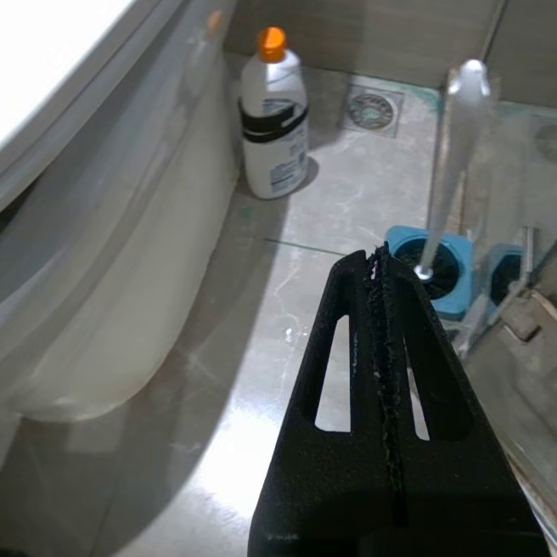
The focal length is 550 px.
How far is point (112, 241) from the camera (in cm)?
40.2
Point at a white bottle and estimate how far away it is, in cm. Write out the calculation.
Location: (275, 118)
Opposite edges: (239, 116), (308, 109)
Size in the image = sqrt((308 - 239)^2 + (116 - 109)^2) = 69 px
Physical size ≈ 8.6 cm
Depth = focal length * physical size / size in the image = 550 * 8.6 / 69 = 68.6 cm
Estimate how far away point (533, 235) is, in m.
0.411
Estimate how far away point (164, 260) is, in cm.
61.2
